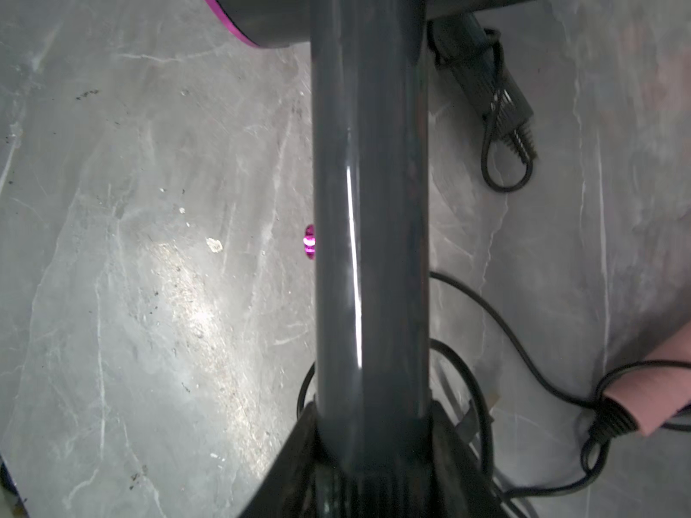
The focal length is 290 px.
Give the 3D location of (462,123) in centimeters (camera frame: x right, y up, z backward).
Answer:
(10.4, 11.1, -24.7)

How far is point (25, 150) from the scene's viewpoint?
0.803 ft

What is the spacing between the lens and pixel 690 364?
194 millimetres

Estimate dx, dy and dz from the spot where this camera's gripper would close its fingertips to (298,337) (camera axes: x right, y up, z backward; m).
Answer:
(-0.043, -0.009, -0.138)

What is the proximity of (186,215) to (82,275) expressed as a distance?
0.286 feet

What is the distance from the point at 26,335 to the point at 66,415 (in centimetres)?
6.3

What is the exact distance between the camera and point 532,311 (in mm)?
235

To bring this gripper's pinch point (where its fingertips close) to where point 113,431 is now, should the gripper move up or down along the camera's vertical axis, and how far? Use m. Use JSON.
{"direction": "down", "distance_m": 0.070}

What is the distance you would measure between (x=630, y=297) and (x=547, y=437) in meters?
0.133

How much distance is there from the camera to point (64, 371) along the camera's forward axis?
233 millimetres

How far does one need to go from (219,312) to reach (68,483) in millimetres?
151

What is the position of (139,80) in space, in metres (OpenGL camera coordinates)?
(-0.170, 0.138, -0.249)

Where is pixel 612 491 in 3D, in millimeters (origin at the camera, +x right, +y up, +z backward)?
(217, -177, -226)

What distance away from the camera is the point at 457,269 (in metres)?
0.238

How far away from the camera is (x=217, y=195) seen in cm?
24.2

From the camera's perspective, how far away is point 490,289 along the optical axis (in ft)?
0.776

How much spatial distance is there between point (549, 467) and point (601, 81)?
321mm

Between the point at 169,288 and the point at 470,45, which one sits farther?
the point at 169,288

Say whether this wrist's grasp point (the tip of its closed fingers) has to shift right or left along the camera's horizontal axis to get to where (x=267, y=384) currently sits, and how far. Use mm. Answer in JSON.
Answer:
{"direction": "left", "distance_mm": 66}

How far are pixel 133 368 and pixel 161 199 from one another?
12.3cm

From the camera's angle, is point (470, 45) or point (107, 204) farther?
point (107, 204)

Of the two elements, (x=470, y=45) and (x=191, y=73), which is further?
(x=191, y=73)

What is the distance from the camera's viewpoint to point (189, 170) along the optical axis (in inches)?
9.60

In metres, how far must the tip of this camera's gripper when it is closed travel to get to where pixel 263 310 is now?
0.157

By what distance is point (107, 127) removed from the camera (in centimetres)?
24.6
